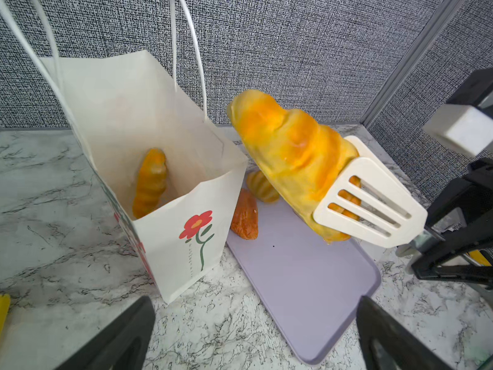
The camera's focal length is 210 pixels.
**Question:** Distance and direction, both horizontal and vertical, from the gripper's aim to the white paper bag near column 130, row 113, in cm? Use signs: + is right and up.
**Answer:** (-17.5, 4.5)

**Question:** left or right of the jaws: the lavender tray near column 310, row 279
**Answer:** right

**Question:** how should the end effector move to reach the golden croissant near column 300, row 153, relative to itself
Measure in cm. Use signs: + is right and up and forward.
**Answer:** (3.1, 4.9, 6.2)

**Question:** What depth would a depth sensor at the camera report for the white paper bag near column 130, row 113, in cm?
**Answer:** 30.0

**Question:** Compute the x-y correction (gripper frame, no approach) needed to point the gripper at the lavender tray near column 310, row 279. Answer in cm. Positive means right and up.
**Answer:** (12.2, -25.5)

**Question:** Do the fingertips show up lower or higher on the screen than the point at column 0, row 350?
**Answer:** higher

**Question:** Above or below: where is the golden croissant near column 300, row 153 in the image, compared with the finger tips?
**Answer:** above

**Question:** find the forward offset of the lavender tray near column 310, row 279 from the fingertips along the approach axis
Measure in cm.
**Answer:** 23.8

